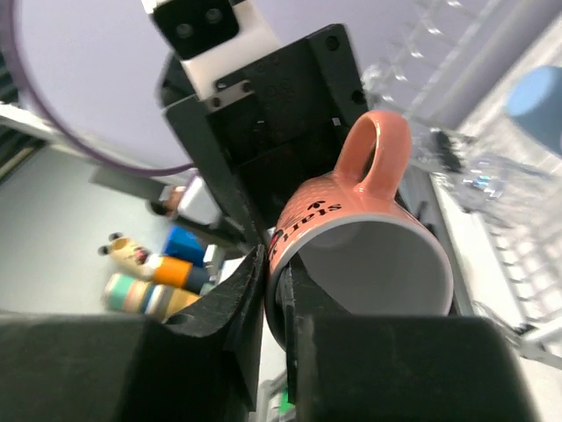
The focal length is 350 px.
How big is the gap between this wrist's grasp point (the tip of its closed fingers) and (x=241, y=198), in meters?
0.05

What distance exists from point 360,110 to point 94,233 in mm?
3275

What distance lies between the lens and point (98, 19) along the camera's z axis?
62.8 cm

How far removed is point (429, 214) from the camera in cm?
62.8

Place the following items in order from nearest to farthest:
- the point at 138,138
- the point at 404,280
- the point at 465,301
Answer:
the point at 404,280
the point at 465,301
the point at 138,138

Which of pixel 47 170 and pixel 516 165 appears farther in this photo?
pixel 47 170

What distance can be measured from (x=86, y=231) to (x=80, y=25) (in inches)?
107.92

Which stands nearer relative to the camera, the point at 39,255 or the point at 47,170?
the point at 39,255

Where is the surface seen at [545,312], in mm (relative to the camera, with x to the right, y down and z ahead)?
(295, 118, 390)

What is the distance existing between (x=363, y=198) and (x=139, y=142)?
31.35 inches

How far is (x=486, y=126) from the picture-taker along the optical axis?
0.59 m

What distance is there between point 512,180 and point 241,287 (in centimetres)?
35.4

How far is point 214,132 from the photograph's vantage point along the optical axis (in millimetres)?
193

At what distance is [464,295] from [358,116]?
1.416 ft

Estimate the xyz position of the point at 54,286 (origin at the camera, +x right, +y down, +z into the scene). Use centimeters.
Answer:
(-178.9, 59.1, 262.2)

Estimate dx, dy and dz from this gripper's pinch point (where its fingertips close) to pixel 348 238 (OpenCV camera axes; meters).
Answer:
(0.038, -0.002, 0.038)

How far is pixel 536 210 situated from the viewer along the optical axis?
44.8 centimetres

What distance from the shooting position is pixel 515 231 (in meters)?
0.47

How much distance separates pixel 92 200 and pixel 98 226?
0.30 metres

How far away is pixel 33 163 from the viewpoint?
3.26 metres

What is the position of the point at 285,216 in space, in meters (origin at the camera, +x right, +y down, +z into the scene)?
(-0.001, 0.003, 0.151)

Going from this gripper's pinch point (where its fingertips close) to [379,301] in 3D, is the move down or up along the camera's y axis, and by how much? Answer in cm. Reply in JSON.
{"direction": "down", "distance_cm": 2.5}

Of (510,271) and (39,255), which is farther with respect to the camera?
(39,255)

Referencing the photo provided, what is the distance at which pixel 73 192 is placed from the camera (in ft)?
10.40

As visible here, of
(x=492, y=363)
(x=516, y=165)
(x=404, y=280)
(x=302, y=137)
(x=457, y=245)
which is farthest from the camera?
(x=457, y=245)

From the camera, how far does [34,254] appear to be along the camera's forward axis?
2.74 metres

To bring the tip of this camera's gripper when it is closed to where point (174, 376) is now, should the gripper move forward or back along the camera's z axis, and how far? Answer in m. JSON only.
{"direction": "back", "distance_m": 0.100}
